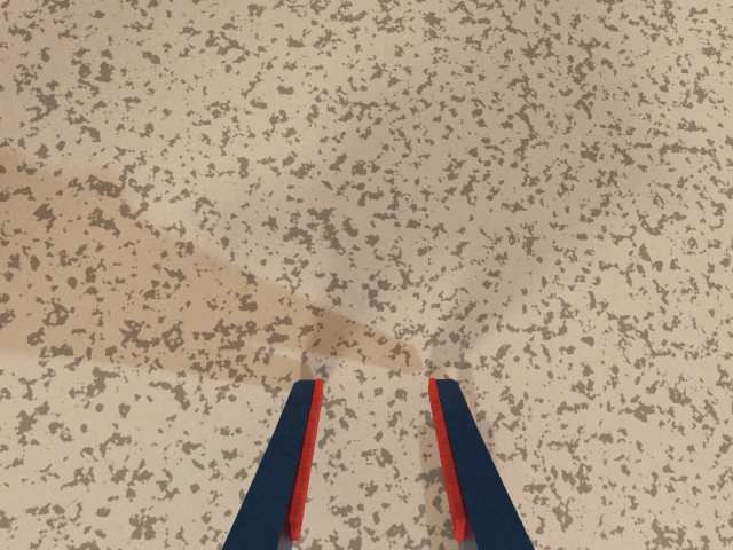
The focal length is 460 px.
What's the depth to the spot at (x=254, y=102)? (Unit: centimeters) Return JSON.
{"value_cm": 12.7}
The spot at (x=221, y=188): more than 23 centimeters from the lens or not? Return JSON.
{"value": false}
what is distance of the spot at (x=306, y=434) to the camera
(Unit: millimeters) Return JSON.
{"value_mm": 93}
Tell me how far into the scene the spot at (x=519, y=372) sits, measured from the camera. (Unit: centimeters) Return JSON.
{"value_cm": 12.1}
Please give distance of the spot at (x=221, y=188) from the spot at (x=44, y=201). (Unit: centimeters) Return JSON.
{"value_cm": 4.4}
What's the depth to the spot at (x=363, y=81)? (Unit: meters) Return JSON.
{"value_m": 0.132}
